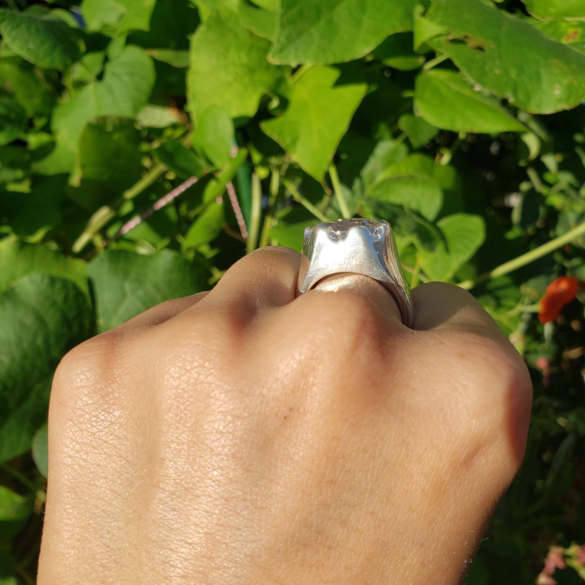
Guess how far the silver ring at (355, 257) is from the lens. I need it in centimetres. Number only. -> 14.7
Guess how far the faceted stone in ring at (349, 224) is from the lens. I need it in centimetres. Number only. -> 15.1
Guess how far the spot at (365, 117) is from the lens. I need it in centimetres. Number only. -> 20.8
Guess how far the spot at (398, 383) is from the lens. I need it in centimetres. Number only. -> 13.1
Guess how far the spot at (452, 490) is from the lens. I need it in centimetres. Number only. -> 13.0
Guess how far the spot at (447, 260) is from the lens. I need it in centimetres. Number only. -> 19.0
